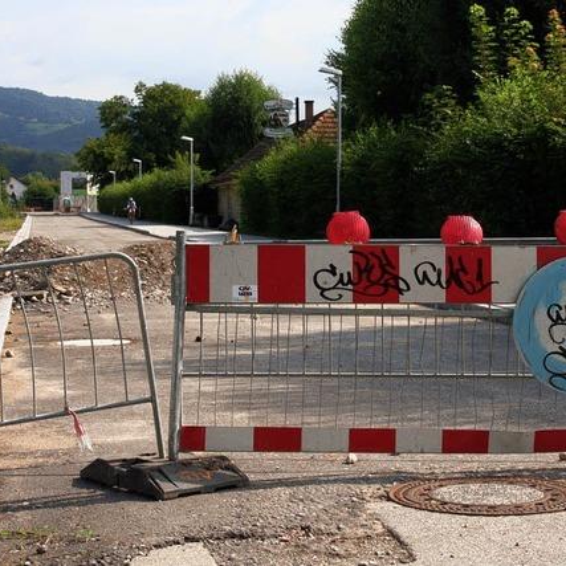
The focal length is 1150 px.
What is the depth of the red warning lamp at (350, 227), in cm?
709.0
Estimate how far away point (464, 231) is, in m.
6.96
